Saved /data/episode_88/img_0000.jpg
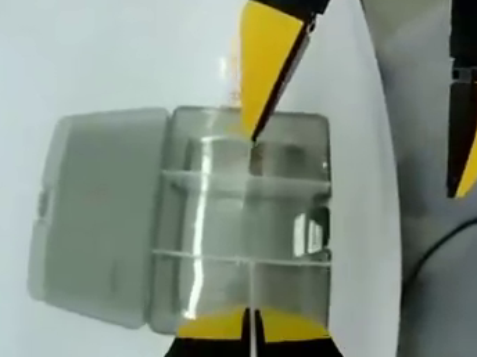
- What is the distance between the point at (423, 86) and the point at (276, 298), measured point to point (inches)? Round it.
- 10 inches.
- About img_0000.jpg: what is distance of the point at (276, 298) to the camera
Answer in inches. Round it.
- 8 inches.
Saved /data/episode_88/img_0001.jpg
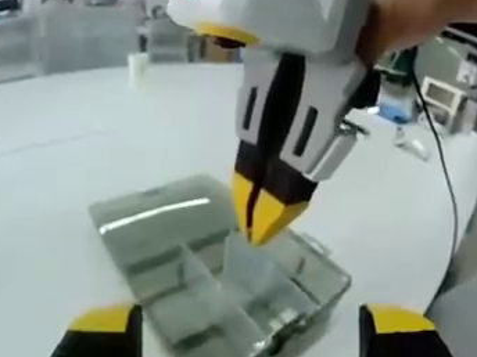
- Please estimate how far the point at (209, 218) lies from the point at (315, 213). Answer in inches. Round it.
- 6 inches.
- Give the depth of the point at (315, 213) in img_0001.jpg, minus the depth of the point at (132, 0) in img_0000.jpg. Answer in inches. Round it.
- 3 inches.
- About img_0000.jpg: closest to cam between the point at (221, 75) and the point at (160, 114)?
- The point at (160, 114).
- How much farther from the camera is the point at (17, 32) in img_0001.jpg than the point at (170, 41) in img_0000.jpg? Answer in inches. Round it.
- 34 inches.
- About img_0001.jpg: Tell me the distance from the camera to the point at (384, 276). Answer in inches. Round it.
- 12 inches.
